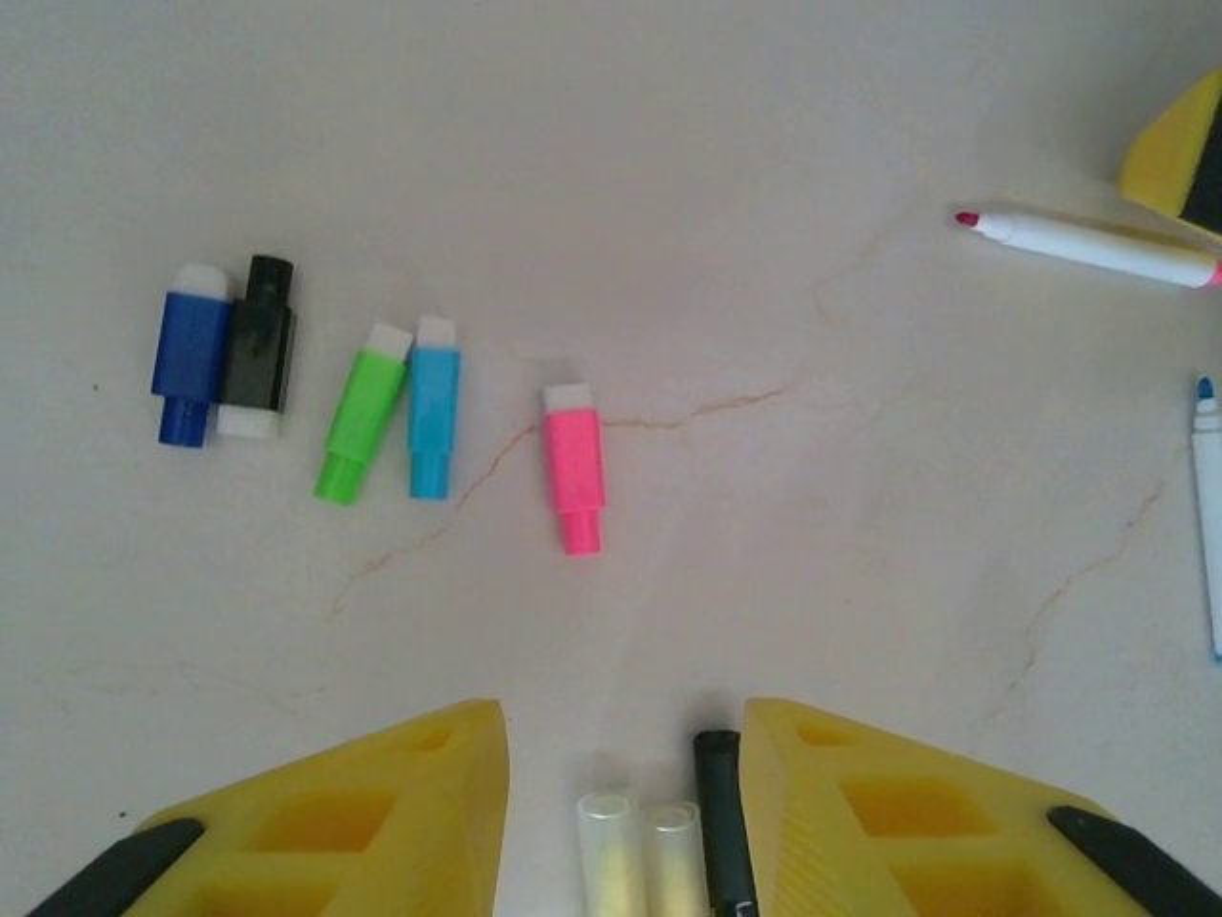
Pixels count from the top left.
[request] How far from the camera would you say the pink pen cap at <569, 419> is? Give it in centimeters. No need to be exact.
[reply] 18 cm from the camera.
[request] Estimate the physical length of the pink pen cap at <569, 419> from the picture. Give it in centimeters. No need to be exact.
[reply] It measures roughly 4 cm.
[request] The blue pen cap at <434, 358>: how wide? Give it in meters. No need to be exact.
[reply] I'd say 0.01 m.
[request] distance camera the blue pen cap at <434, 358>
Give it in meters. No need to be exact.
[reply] That's 0.17 m.
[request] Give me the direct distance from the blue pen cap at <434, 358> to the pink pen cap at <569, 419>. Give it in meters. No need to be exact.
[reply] 0.03 m or so.
